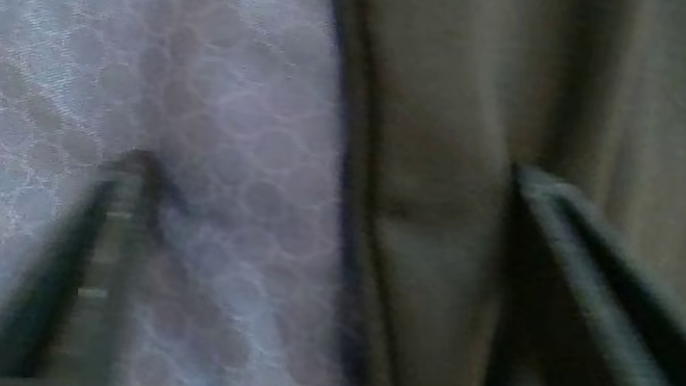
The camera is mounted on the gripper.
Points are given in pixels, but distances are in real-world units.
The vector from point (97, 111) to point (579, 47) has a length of 80 millimeters.
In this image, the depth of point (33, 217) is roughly 115 millimeters.
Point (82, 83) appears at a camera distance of 115 millimeters.
